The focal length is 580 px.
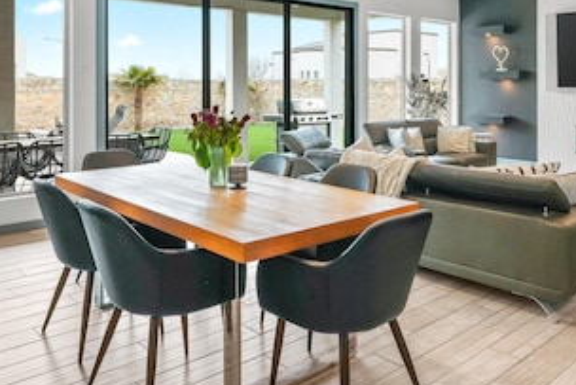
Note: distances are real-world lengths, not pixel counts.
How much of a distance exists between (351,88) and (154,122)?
2.99 meters

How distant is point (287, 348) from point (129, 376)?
730 mm

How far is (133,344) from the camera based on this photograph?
303cm

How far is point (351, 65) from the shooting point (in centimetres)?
783

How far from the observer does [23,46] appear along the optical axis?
16.7 feet

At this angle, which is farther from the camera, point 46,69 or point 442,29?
point 442,29

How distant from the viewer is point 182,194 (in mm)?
2868

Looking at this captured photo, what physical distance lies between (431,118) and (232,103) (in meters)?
2.91

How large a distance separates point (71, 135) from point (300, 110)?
308cm

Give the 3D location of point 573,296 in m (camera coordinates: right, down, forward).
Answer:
(1.69, 0.60, 3.46)

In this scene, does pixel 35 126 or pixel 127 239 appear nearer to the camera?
pixel 127 239

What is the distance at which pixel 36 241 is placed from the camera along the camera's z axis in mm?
4921

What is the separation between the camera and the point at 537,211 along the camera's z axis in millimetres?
3255

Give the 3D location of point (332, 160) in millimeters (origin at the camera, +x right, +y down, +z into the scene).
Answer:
(486, -366, 6205)

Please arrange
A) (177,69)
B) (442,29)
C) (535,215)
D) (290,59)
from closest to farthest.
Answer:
(535,215) → (177,69) → (290,59) → (442,29)

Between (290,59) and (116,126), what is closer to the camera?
(116,126)

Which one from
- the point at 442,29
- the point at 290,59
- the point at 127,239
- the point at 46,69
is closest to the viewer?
the point at 127,239

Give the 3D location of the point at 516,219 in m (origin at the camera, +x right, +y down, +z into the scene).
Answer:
(1.27, 0.14, 3.22)

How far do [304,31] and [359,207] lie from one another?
5330 mm

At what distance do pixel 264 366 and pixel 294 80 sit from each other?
5115 mm

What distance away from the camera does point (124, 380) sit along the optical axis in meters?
2.67

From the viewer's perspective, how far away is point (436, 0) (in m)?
8.75

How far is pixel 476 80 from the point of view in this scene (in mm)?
9088
